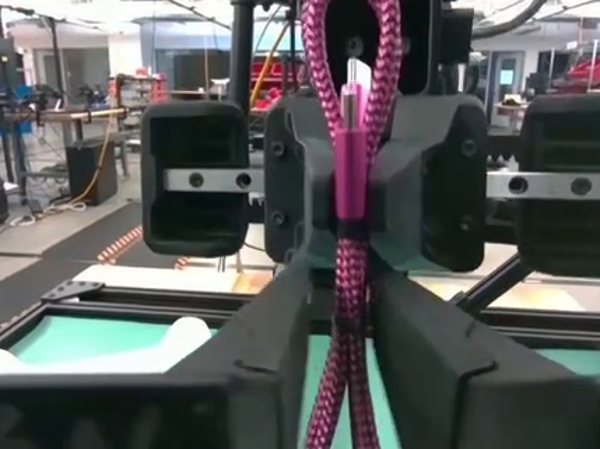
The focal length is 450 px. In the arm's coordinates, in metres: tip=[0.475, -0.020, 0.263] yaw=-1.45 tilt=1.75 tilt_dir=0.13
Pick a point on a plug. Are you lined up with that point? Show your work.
Plug: pixel (353, 112)
Where the gripper would land if lowered straight down: (341, 280)
Gap right in the image ≈ 0.001 m
Gap up in the image ≈ -0.001 m
Image right, in the arm's axes = (cos(yaw), sin(yaw)) = (cos(-1.45), sin(-1.45)) = (0.121, -0.993)
Image up, in the arm's axes = (-sin(yaw), cos(yaw)) = (0.993, 0.121)
Move = gap right × image right + gap up × image up = 0.001 × (0.121, -0.993) + (-0.001) × (0.993, 0.121) = (-0.001, -0.001) m
Target = tip + move = (0.475, -0.020) + (-0.001, -0.001) = (0.474, -0.021) m
Length of the move = √((-0.001)² + (-0.001)²) = 0.001 m
Lined up (within 0.02 m)? 0.001 < 0.02, so yes
